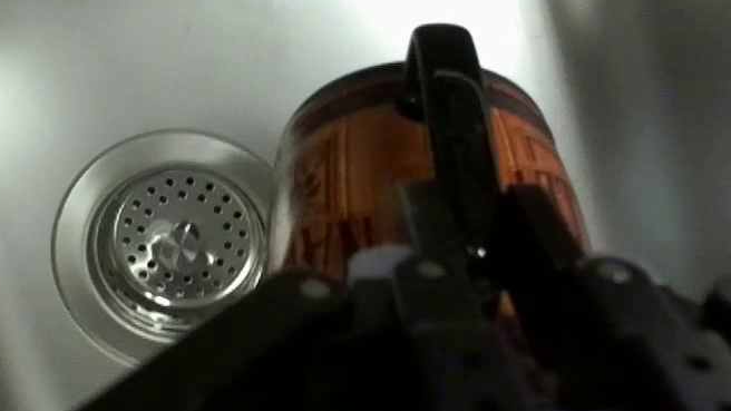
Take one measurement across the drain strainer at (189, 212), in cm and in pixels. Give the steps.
Actual size ≈ 10.9 cm
Edges: (63, 296), (265, 162)
Size in the image = sqrt((265 - 63)^2 + (296 - 162)^2) = 242 px
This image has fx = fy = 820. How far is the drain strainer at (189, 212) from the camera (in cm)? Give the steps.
Depth = focal length * actual size / size in the image = 820 * 10.9 / 242 = 36.9 cm
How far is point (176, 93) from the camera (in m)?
0.36
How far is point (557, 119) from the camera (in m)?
0.37
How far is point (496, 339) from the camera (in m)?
0.10
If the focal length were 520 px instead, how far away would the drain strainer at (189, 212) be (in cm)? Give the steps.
Depth = focal length * actual size / size in the image = 520 * 10.9 / 242 = 23.4 cm
